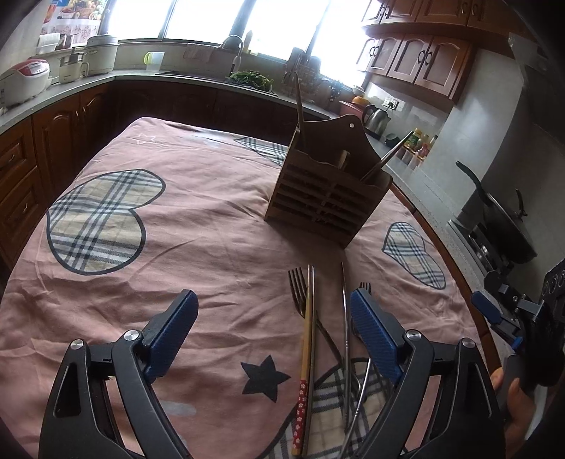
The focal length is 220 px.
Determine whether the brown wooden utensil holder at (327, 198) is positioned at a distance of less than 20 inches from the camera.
Yep
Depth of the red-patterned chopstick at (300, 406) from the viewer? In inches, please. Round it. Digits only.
6
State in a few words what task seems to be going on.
Sorting utensils with a holder
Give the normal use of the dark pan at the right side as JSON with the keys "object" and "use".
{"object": "pan", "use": "cooking food"}
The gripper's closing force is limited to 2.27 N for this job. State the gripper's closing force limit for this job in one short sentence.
The closing force limit is 2.27 N.
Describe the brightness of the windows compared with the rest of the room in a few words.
Overexposed, much brighter than the room
